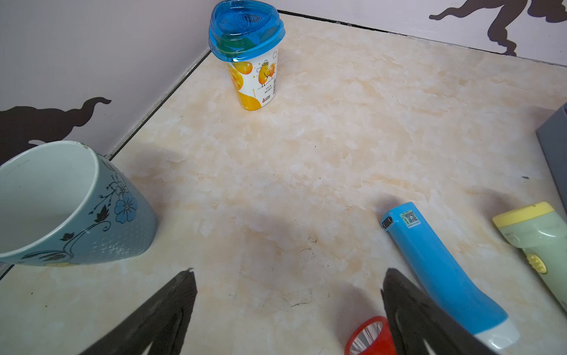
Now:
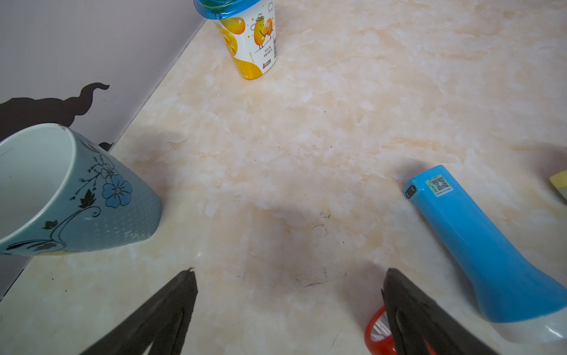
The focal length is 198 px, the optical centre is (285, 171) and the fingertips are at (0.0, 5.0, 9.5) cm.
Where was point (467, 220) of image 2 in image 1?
[430, 250]
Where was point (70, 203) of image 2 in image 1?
[88, 217]
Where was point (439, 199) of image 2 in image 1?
[410, 230]
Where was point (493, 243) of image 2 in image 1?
[450, 271]
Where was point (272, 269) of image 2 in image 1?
[262, 288]
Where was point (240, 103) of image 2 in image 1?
[240, 130]
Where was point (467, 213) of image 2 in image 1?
[431, 244]
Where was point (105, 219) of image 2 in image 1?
[112, 234]
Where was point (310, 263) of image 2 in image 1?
[298, 284]
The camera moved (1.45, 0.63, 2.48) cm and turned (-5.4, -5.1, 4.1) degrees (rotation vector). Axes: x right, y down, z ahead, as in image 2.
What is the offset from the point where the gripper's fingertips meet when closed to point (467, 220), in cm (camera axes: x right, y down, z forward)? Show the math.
In image 1: (430, 250)
Lens distortion: small
With the camera's turn undone = (430, 250) rotated by (5.4, 5.1, -4.1) degrees = (459, 223)
Disparity in x = 459 - 467 = -8 px, too small to triangulate
Depth by eye ≈ 15.4 cm
Right of the camera ≈ 14.2 cm
Down from the camera ≈ 3.6 cm
From the fingertips = (right, down, depth) - fingertips = (14.2, 3.6, 15.4) - (0.0, 5.0, 9.5) = (14.2, -1.4, 5.9) cm
If I closed now, would that point be between the fingertips? no
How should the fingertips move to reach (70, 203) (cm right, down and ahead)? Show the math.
In image 1: (88, 217)
Lens distortion: small
With the camera's turn undone = (88, 217) rotated by (5.4, 5.1, -4.1) degrees = (126, 207)
Disparity in x = 126 - 70 = 56 px
Pixels from centre = 126 - 285 = -159 px
Depth = (focal length · move right - pixels from centre · move ahead) / disparity = (198 · 1.45 - (-159) · 2.48) / 56 = (287.1 - (-394.32)) / 56 = 681.42 / 56 = 12.2 cm
Right of the camera ≈ -13.3 cm
Down from the camera ≈ 1.8 cm
From the fingertips = (right, down, depth) - fingertips = (-13.3, 1.8, 12.2) - (0.0, 5.0, 9.5) = (-13.3, -3.2, 2.7) cm
If I closed now, would that point be between the fingertips? no
